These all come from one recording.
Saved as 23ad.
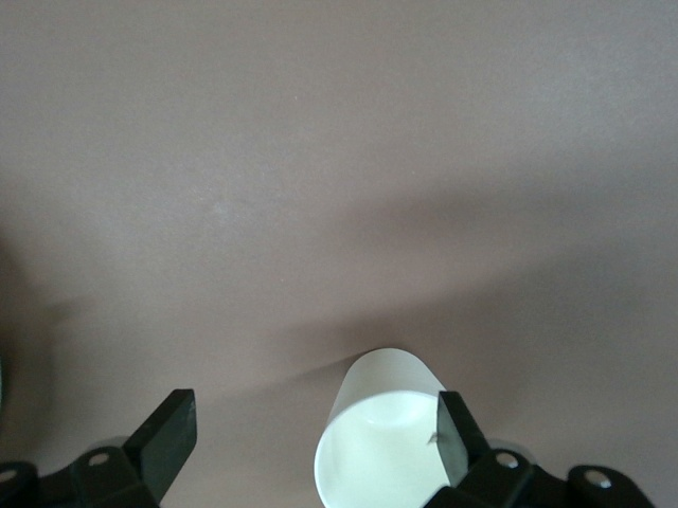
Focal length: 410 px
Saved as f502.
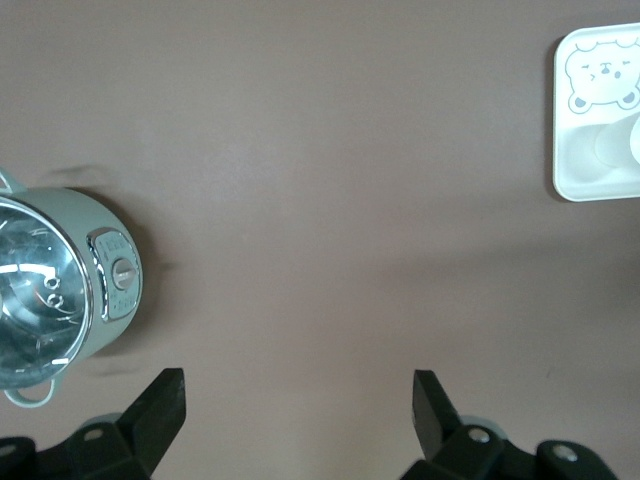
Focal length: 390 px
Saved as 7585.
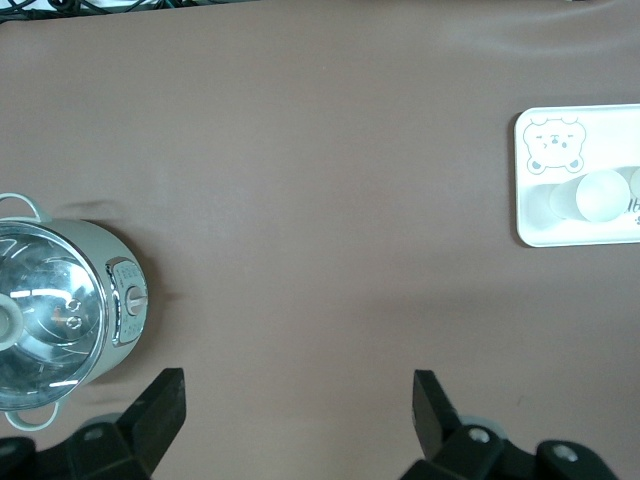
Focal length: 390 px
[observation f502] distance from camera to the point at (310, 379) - 59.9 cm.
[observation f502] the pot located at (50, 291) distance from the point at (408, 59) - 58.3 cm.
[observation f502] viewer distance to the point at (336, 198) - 55.4 cm.
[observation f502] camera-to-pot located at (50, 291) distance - 53.0 cm.
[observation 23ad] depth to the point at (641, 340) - 25.1 cm.
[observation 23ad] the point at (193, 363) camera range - 26.5 cm.
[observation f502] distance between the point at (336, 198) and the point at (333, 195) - 0.6 cm.
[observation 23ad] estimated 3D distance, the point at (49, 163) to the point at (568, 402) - 35.8 cm.
